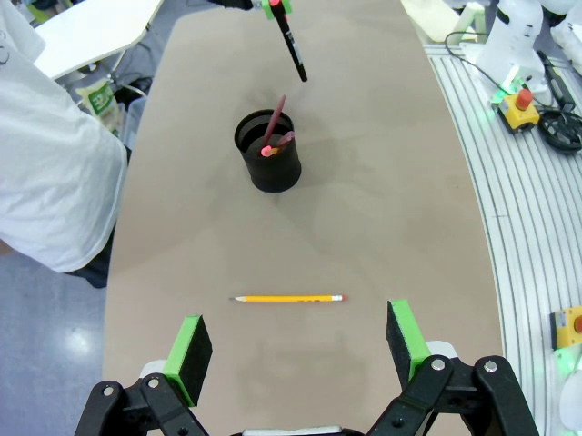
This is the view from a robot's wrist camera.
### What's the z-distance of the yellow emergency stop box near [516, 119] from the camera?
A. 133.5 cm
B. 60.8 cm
B

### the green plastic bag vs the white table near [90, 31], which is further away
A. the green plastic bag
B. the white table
A

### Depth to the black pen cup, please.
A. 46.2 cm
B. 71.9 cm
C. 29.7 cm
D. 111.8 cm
A

